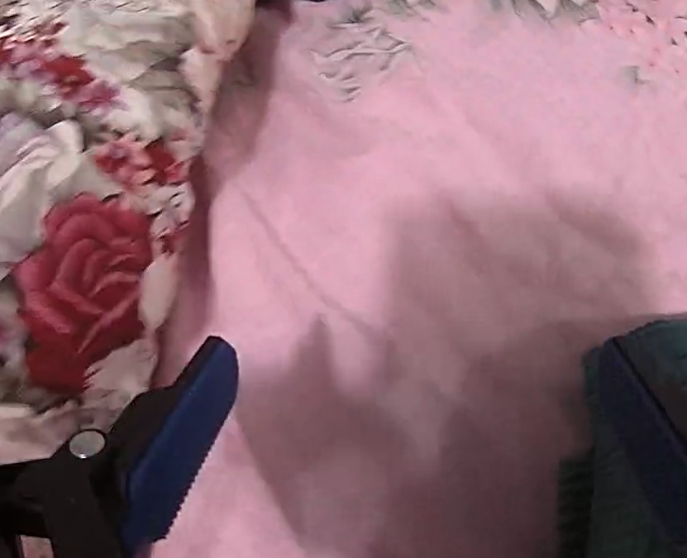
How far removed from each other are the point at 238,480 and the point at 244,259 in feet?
0.304

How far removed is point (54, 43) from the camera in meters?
0.160

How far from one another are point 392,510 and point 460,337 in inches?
2.57

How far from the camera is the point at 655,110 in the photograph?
0.610 ft

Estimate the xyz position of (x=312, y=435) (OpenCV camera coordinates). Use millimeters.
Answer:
(-12, 56, 176)

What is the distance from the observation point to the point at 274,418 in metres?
0.183

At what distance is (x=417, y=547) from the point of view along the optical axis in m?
0.149

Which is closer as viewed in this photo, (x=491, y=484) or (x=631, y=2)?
(x=491, y=484)

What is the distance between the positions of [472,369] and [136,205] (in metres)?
0.137

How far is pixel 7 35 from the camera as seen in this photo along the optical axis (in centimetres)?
15.4

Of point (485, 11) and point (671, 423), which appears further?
point (485, 11)

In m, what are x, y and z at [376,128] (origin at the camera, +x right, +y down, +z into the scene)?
(0.015, -0.069, 0.227)

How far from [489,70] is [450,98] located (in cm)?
2.5

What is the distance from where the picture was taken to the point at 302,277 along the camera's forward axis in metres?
0.205

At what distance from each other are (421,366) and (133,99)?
14.7 centimetres

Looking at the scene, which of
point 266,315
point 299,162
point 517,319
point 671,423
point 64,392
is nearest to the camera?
point 671,423

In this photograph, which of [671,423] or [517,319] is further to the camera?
[517,319]

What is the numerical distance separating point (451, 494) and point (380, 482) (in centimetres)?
2.4

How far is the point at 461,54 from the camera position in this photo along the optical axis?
23.0 cm

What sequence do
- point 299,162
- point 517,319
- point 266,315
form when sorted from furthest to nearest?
point 299,162, point 266,315, point 517,319

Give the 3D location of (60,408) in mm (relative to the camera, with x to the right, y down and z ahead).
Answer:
(-95, 46, 148)

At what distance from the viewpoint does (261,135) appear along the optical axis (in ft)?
0.826

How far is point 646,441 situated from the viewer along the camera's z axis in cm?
8.0
